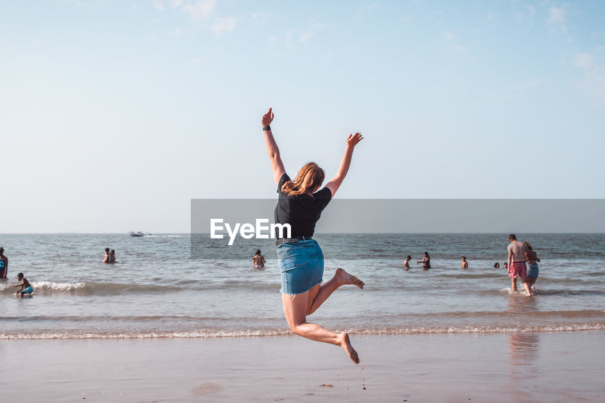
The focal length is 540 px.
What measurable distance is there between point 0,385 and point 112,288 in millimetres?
12665

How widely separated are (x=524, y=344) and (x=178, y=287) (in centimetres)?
1249

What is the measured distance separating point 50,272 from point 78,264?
5.46 m

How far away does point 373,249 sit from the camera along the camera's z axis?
54.2m

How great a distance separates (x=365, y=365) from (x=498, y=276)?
1699 centimetres

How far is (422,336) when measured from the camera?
28.4 ft

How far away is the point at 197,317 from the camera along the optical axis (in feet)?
36.9

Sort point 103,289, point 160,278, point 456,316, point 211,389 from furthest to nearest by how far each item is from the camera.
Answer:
point 160,278, point 103,289, point 456,316, point 211,389

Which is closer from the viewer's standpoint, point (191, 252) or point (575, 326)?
point (575, 326)

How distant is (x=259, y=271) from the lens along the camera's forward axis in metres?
24.0

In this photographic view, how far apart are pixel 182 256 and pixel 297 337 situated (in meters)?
36.1

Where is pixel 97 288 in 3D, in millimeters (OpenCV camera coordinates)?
(-6827, 2927, 17962)

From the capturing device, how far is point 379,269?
2723 cm

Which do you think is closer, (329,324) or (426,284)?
(329,324)

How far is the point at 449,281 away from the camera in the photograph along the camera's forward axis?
65.4 feet

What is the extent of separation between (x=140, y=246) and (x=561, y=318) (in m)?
62.8

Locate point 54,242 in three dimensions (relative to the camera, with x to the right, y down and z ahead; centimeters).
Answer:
(-3559, 595, 7765)

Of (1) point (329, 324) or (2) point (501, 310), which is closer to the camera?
(1) point (329, 324)

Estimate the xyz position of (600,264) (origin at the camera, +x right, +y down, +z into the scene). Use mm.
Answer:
(17340, 3670, 30780)

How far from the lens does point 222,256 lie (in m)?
42.0

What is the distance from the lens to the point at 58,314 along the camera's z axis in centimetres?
1191

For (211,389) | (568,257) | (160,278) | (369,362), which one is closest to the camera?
(211,389)

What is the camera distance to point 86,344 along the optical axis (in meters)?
8.27
